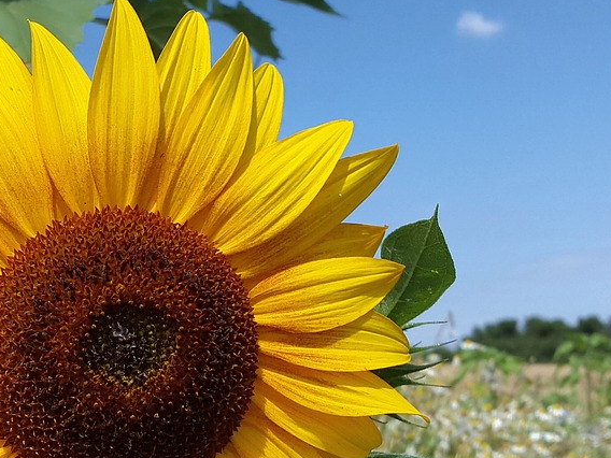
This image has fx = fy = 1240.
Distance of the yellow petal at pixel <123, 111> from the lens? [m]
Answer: I'd estimate 0.349 m.
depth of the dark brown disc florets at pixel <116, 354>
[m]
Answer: The depth is 0.355 m.
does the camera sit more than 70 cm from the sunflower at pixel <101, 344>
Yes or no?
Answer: no
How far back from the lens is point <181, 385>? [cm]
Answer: Estimated at 34.7 cm.
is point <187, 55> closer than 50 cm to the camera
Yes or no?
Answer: yes
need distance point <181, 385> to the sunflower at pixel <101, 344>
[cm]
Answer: Best guess: 2.6 cm.
